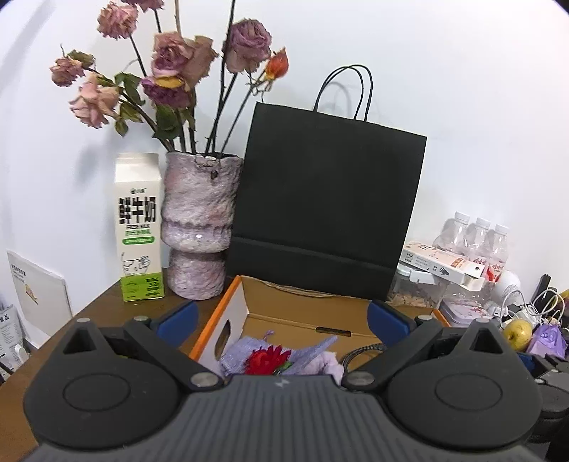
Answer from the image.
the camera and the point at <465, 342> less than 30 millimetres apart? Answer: Nope
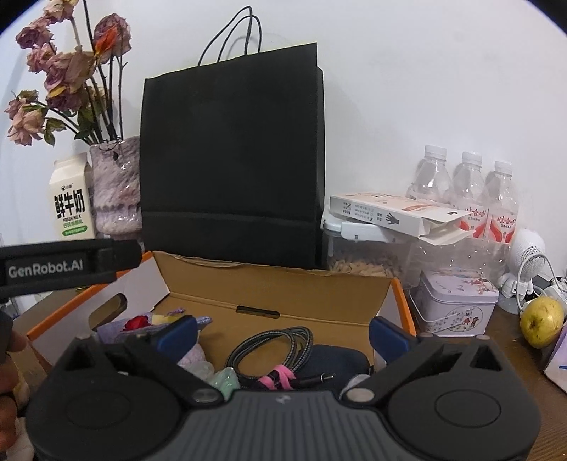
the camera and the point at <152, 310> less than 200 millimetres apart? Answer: Nope
